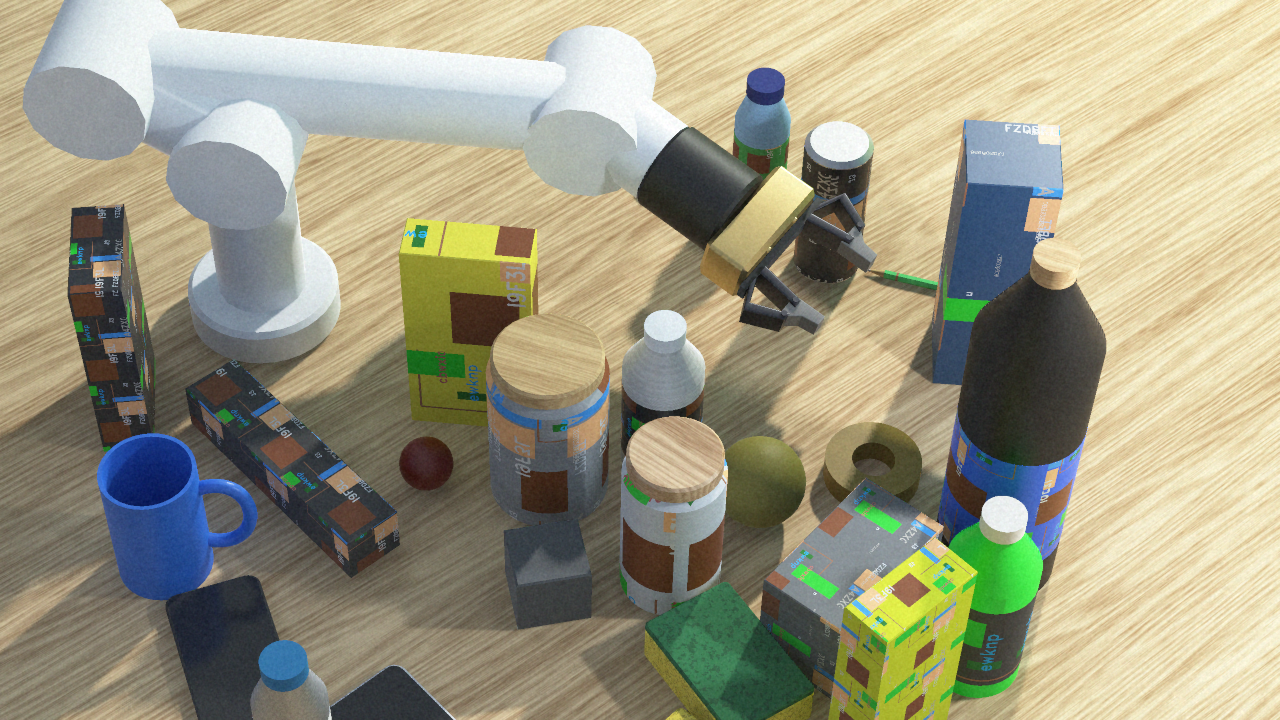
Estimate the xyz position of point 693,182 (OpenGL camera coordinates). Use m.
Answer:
(0.040, 0.131, -1.762)

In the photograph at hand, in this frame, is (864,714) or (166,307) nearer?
(864,714)

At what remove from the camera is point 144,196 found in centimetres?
195.7

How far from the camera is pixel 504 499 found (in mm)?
1728

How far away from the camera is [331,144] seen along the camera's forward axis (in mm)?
2003

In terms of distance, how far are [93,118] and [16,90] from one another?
400 mm

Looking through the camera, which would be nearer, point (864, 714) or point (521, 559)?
point (864, 714)

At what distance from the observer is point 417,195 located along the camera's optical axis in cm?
196.4

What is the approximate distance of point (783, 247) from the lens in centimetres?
177.6

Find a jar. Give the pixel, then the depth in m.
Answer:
(671, 513), 1.593 m

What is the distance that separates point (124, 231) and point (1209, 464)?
32.20 inches

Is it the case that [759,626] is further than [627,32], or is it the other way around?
[627,32]

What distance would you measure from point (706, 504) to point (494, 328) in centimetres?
22.5

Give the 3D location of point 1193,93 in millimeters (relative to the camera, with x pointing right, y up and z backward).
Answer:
(480, 231, -2066)

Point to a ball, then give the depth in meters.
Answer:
[763, 482], 1.694 meters

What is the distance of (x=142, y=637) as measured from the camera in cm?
166.6

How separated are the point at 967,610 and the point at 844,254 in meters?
0.36

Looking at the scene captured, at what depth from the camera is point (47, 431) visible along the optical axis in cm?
178.9

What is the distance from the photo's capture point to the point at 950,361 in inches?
71.53
